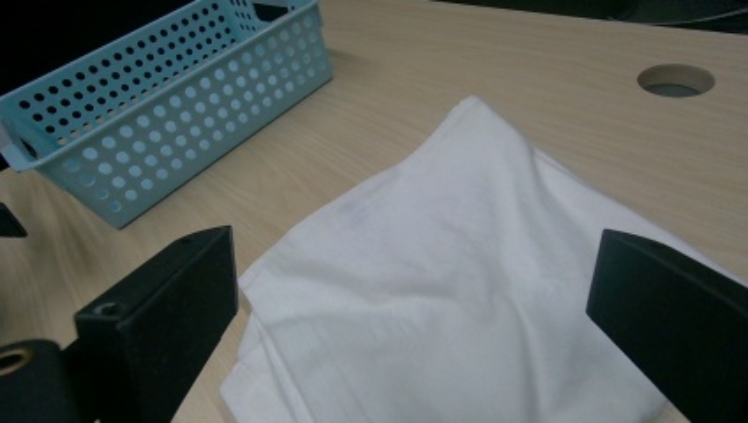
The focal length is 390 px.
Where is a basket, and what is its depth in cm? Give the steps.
Pixel: (175, 97)
Endpoints: (40, 172), (322, 34)
Span in the image = √((322 - 40)² + (172 - 34)²) = 314 px
True span ≈ 27.3 cm
Distance from the camera = focal length · true span / span in the image = 390 · 27.3 / 314 = 33.9 cm
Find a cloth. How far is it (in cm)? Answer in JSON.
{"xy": [457, 265], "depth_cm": 21.4}
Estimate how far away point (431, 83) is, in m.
0.39
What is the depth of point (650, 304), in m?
0.07
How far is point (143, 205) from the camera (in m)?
0.34
